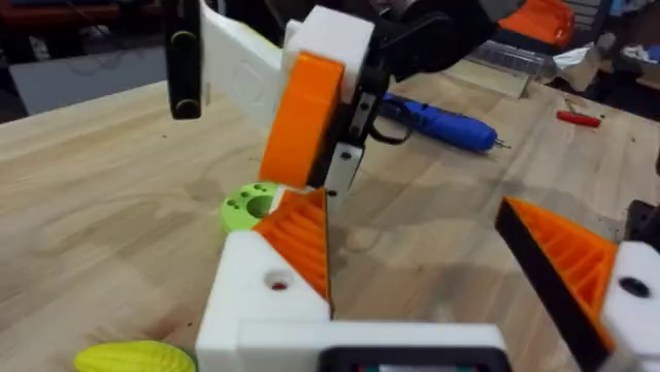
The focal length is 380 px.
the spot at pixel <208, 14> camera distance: 0.277 m
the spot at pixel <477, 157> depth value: 0.573 m
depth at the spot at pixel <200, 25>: 0.281 m
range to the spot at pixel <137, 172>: 0.448 m
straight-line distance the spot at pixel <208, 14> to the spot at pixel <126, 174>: 0.249 m
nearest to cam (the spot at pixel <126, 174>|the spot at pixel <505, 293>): The spot at pixel <505, 293>
